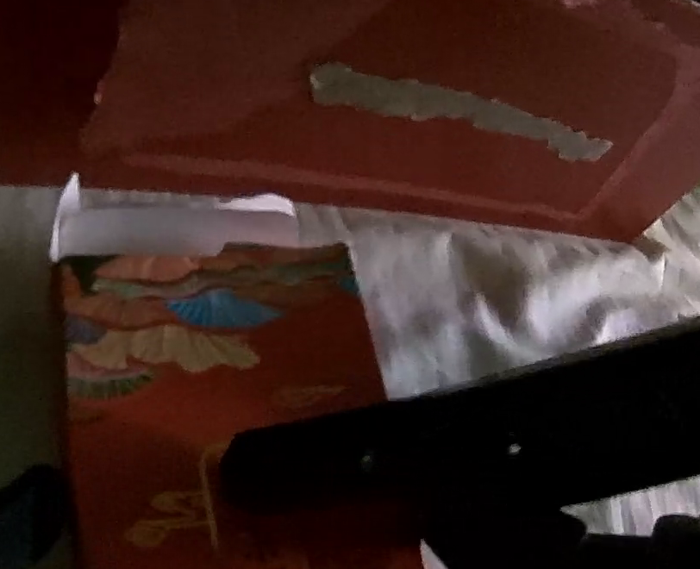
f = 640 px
depth from camera for the large red cardboard box seen at (361, 31)
I need it in cm.
Answer:
17.4 cm
What's the distance to the spot at pixel (110, 478) from the camera position (cm)?
Answer:
13.1 cm
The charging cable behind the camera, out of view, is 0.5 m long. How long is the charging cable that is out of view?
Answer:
0.5 m
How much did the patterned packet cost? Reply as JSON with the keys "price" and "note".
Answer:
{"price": null, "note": "The price can't be told from the photo."}
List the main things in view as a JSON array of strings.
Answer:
["large red cardboard piece or box with a torn greyish strip", "red packet with a fan-shaped pattern", "white flap or strip at the top of the packet", "shiny pale crumpled material", "black gripper part", "dark object at the lower left"]
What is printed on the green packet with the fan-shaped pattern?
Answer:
The packet with the fan-shaped pattern is red, not green, and it has colourful fan shapes and gold-coloured markings.
